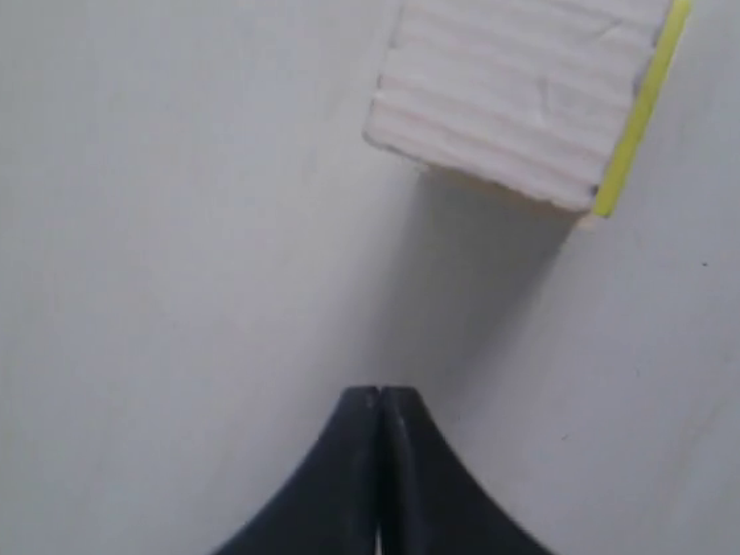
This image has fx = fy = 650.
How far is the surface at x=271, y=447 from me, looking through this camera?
About 37.2 centimeters from the camera.
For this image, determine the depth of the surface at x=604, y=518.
I'd estimate 33.2 centimeters.
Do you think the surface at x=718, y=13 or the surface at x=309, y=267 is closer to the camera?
The surface at x=718, y=13 is nearer the lens.
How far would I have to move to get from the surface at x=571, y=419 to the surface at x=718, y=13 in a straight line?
I get 19.8 centimeters.
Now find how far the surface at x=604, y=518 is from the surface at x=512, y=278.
Roughly 13.0 centimeters in a straight line.
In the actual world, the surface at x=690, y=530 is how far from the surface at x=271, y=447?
22.0 centimeters or so.
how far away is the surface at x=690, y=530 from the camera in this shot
It's about 32.2 centimeters away.
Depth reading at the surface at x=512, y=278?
It's 32.3 centimeters away.
